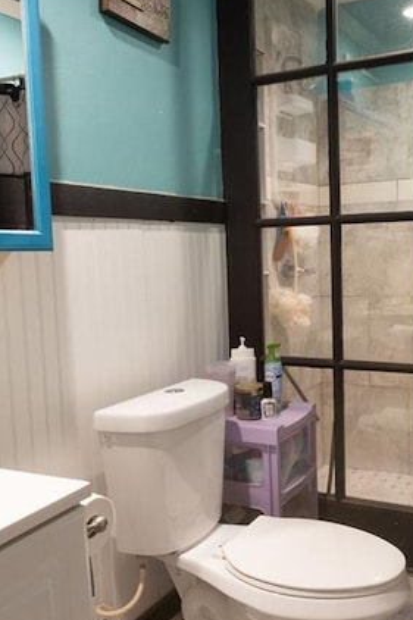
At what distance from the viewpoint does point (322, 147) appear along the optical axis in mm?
2014

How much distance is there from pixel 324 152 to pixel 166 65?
568mm

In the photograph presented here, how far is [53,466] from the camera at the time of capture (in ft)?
5.12

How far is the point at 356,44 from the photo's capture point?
193 cm

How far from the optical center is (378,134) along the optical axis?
1.92 m

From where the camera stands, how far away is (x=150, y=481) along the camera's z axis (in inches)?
60.1

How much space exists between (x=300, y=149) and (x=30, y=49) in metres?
1.00

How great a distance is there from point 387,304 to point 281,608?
3.33ft

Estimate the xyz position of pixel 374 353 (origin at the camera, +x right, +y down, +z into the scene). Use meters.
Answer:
(0.56, 0.14, 1.98)

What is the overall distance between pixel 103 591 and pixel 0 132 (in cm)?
117

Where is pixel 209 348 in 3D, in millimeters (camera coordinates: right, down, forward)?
(21, 134, 2107)

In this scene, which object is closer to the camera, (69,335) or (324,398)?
(69,335)

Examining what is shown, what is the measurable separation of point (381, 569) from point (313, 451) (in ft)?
2.22

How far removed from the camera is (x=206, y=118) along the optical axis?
2067mm

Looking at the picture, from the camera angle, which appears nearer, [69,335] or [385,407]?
[69,335]

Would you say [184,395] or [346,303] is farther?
[346,303]

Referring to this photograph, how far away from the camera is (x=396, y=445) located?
1.98 meters

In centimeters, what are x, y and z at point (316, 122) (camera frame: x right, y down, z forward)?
(38, -63, 202)

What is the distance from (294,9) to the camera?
81.1 inches

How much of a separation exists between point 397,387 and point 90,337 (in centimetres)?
99

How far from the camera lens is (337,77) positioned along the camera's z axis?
1.95 meters
